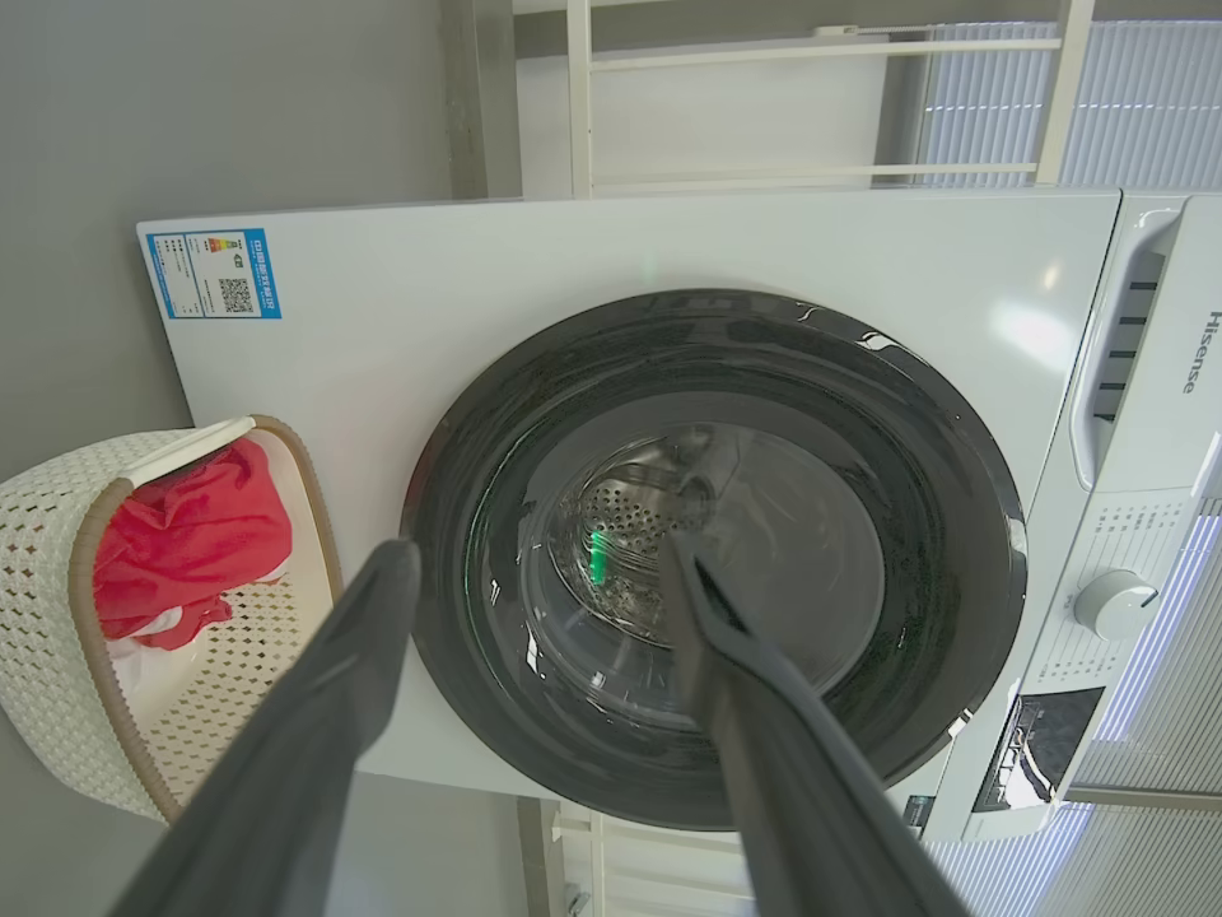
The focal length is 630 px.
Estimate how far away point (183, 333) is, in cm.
49.6
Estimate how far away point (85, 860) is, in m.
0.476
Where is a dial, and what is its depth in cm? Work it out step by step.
Pixel: (1115, 603)
Edge pixels: (1095, 633), (1135, 575)
Span in the image = sqrt((1135 - 1095)^2 + (633 - 575)^2) = 70 px
Physical span ≈ 5.0 cm
Distance from the camera = focal length * physical span / span in the image = 630 * 5.0 / 70 = 45.0 cm
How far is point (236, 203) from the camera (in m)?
0.579
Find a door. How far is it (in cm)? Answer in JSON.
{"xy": [941, 510], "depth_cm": 40.7}
